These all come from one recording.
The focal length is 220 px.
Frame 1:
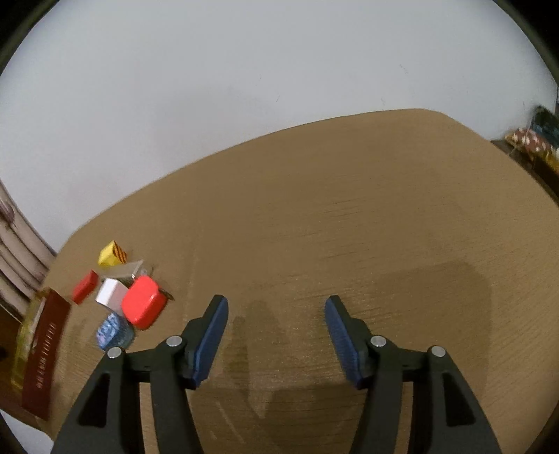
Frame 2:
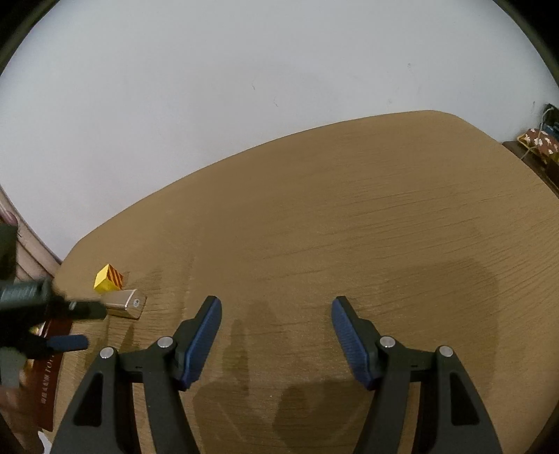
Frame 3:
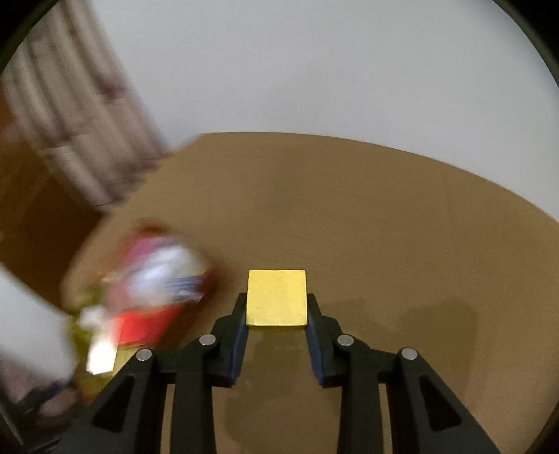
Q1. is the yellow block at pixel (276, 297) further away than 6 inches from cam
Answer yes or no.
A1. no

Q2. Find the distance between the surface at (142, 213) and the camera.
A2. 13.6 inches from the camera.

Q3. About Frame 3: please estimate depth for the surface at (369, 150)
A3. I'd estimate 11.2 inches.

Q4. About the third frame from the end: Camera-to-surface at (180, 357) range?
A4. About 2.6 inches.

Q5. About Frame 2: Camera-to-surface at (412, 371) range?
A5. The surface at (412, 371) sits about 2.3 inches away.

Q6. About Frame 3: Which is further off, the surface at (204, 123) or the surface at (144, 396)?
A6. The surface at (204, 123) lies farther out.

